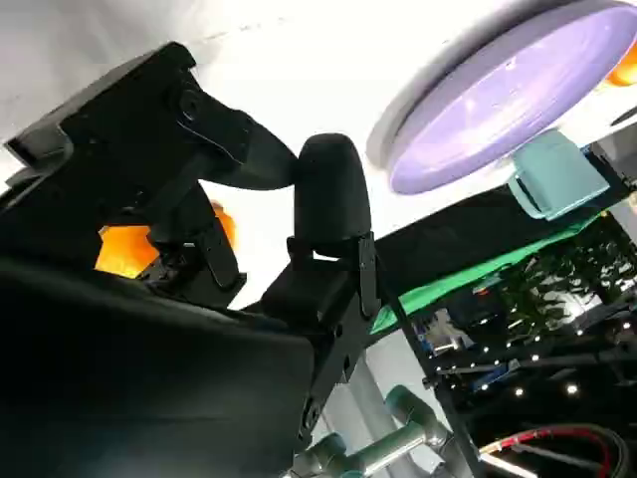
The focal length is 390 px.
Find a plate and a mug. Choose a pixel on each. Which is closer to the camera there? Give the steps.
Plate: at (518, 91), depth ≈ 31.1 cm
Mug: at (557, 174), depth ≈ 46.8 cm
Compare the depths: 31.1 < 46.8
Answer: plate
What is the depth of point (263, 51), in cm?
17.4
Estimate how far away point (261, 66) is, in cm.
18.1
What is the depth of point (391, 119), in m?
0.264
